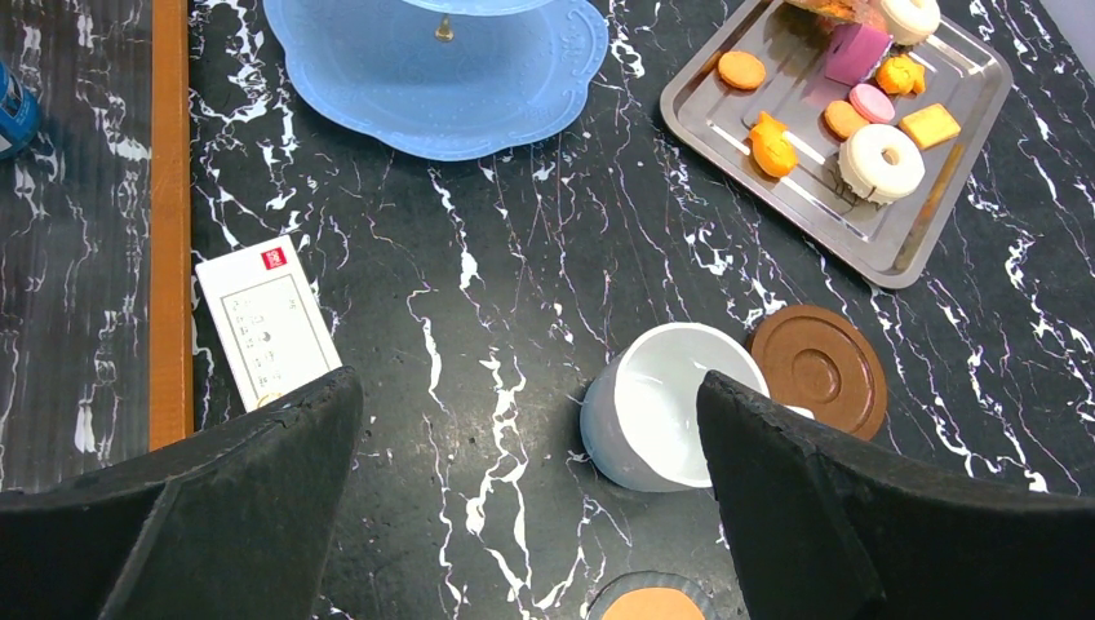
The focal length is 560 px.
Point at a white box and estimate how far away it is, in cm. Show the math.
Location: (270, 323)
Edges: (220, 339), (317, 303)
Size in pixels = sqrt((317 - 220)^2 + (339 - 303)^2) = 103 px
Actual size ≈ 5.5 cm
Distance from the camera = focal length * actual size / size in pixels = 560 * 5.5 / 103 = 29.9 cm
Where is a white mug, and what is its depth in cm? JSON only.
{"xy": [673, 399], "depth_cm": 33.1}
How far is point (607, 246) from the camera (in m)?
0.42
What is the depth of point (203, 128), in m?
0.39
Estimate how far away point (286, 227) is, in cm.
37.5
